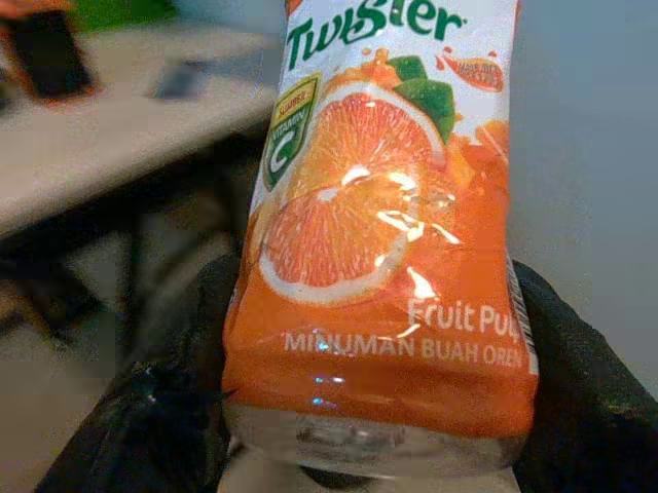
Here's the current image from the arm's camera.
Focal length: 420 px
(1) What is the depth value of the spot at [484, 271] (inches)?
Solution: I'd estimate 2.5 inches.
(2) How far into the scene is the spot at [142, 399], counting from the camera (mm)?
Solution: Looks like 57 millimetres.
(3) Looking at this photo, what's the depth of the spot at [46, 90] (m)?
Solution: About 0.375 metres.
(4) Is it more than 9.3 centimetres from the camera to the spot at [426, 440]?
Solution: no
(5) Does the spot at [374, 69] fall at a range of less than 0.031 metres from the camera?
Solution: no
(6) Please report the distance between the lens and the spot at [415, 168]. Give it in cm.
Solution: Around 6.8 centimetres.
